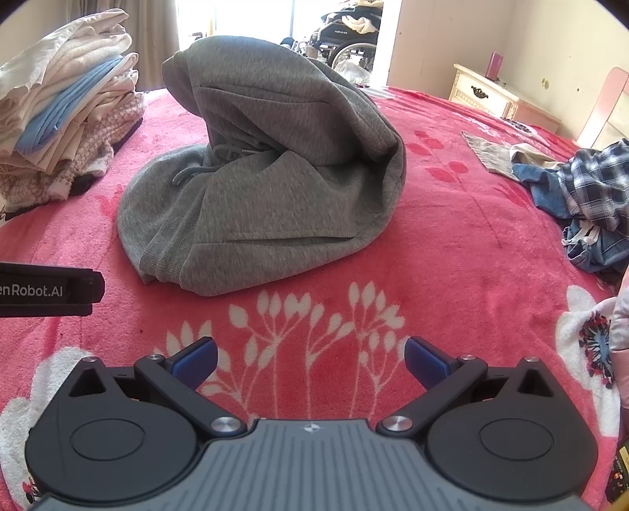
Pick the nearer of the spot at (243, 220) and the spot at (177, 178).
I'd say the spot at (243, 220).

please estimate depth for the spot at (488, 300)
Close to 25.5 cm.

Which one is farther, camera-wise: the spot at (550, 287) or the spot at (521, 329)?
The spot at (550, 287) lies farther out.

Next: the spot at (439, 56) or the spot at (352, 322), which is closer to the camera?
The spot at (352, 322) is nearer the lens.

